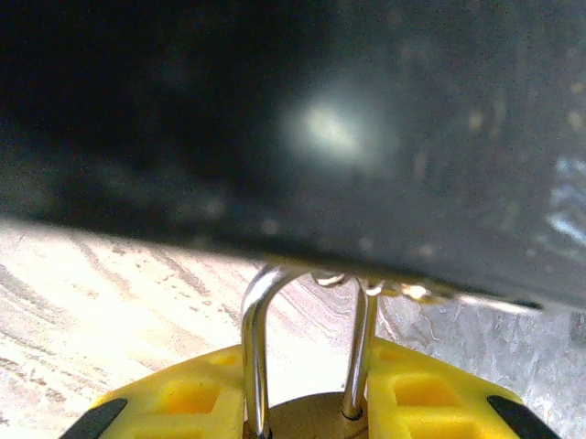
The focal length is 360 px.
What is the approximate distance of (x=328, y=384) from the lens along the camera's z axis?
0.152 metres

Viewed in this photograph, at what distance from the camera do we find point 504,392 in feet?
0.208

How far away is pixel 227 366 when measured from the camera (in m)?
0.074

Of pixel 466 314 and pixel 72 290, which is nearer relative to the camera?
pixel 72 290

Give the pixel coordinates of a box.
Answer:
(276, 110)

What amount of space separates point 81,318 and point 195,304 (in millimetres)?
30

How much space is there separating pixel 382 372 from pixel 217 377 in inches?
1.28

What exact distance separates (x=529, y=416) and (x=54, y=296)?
0.101 metres

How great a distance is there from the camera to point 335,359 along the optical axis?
151 mm

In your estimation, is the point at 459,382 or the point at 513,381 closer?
the point at 459,382

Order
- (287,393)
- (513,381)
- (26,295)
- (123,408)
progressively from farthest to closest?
(513,381)
(287,393)
(26,295)
(123,408)

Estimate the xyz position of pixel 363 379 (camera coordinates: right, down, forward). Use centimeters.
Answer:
(1.5, 3.4, 7.6)

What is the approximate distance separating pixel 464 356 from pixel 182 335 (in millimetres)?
181

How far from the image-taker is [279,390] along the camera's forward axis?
136 mm

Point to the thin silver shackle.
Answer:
[257, 351]

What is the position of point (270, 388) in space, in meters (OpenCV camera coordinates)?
(-0.008, 0.063, 0.133)

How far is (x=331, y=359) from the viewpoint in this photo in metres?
0.150

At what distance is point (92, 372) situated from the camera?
95mm

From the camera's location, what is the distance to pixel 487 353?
23.1cm
